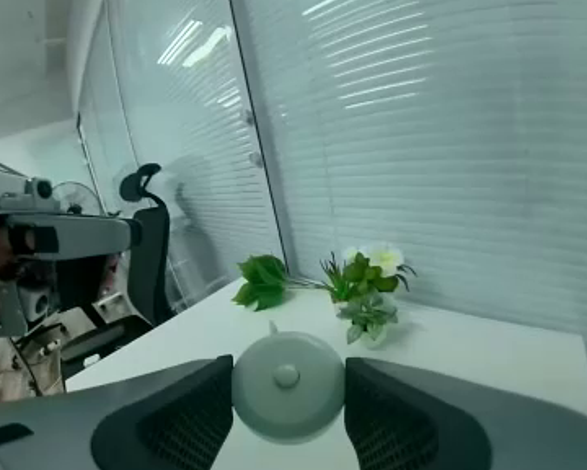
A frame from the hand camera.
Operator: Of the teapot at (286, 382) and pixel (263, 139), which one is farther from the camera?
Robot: Pixel (263, 139).
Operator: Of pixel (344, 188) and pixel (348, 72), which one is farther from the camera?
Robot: Pixel (344, 188).
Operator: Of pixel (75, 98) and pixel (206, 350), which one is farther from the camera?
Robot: Pixel (75, 98).
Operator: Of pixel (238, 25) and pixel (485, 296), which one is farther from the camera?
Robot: Pixel (238, 25).
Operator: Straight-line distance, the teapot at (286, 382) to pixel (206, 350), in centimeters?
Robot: 44.8 centimeters.
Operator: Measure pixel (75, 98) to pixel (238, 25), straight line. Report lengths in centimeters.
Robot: 383.8 centimeters.
